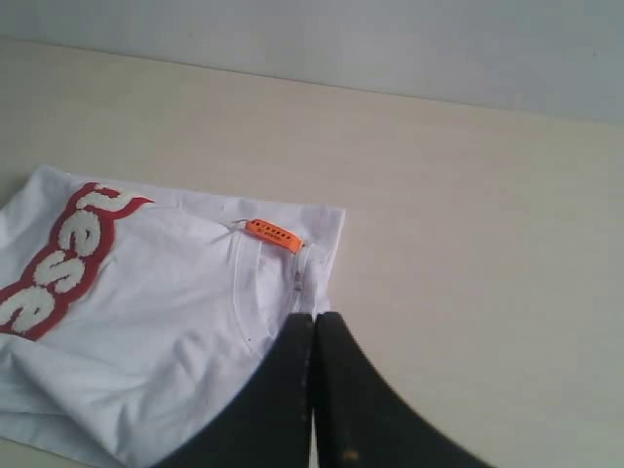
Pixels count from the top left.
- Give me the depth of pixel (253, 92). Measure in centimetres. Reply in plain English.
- 61.2 cm or so.
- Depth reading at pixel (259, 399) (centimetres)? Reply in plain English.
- About 7.8 cm.
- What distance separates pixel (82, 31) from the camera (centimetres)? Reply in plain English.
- 66.4 cm from the camera.
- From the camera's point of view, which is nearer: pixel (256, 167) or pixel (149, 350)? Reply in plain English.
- It looks like pixel (149, 350) is nearer.
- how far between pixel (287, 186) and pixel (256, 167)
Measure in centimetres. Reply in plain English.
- Around 4.5 cm, point to point.
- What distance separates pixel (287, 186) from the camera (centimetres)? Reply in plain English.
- Its depth is about 50.1 cm.
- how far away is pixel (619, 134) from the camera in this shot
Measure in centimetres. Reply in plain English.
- I'd estimate 53.7 cm.
